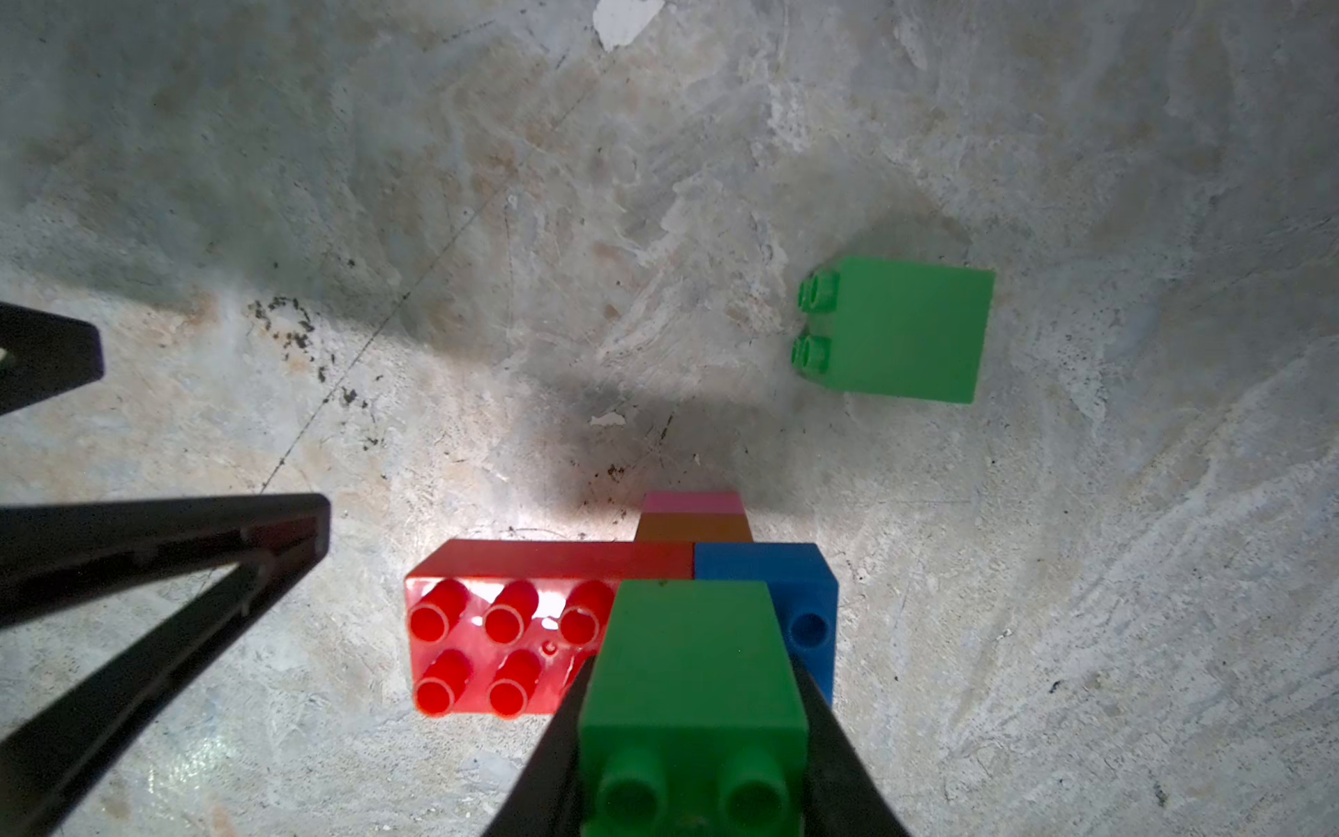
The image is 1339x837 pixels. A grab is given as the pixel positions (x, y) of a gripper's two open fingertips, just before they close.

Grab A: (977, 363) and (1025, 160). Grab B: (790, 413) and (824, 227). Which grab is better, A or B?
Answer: B

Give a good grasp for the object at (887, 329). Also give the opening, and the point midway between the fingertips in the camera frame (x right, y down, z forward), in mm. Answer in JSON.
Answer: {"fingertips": [[849, 425], [879, 229]], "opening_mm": 52, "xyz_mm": [52, -22, 135]}

